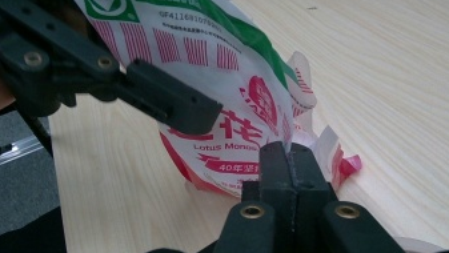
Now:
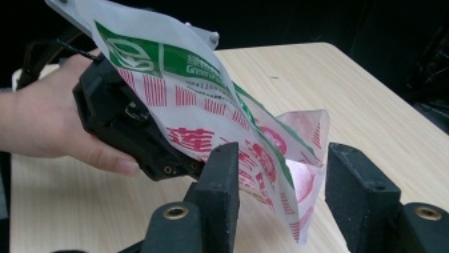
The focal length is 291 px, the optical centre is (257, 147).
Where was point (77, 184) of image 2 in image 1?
[118, 167]
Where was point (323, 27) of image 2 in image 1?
out of view
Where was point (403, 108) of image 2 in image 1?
out of view
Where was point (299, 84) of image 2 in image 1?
[344, 8]
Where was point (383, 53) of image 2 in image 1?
out of view
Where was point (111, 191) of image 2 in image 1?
[153, 168]
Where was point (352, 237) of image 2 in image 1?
on the gripper
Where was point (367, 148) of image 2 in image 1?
out of view
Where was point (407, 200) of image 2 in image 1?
out of view
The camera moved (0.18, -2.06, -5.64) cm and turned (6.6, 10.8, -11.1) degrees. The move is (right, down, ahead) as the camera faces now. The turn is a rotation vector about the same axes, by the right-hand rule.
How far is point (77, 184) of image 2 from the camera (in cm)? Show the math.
Same point in image 1: (118, 167)
Lens distortion: small
Corrected for the turn = (118, 167) rotated by (-6.6, -10.8, 11.1) degrees = (36, 169)
Shift in x = 36 - 77 = -41 px
Pixels from centre = 36 - 257 = -221 px
Depth = (focal length * move right - pixels from centre * move ahead) / shift = (291 * 0.18 - (-221) * (-5.64)) / (-41) = (52.38 - 1246.44) / (-41) = -1194.06 / (-41) = 29.1 cm
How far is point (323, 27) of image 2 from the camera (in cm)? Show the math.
Same point in image 1: out of view, so can't triangulate
Depth by eye ≈ 156.9 cm
